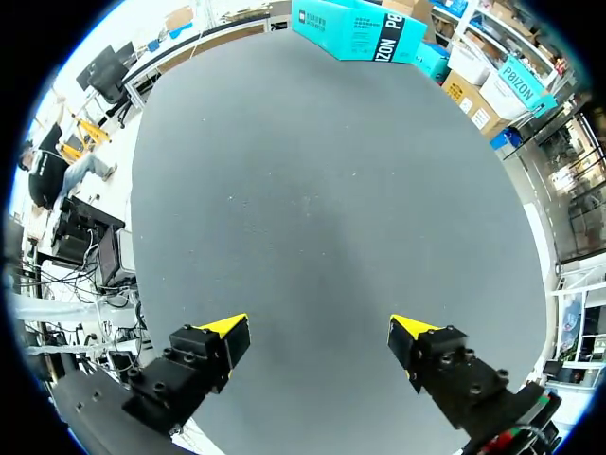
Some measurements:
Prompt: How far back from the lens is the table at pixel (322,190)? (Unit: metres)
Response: 0.221

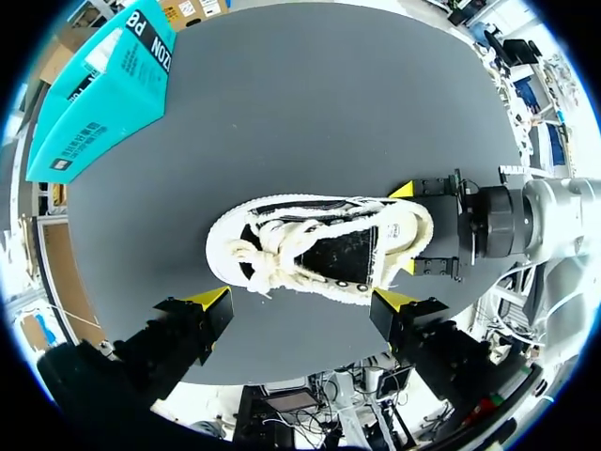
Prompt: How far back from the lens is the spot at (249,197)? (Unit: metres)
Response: 0.233

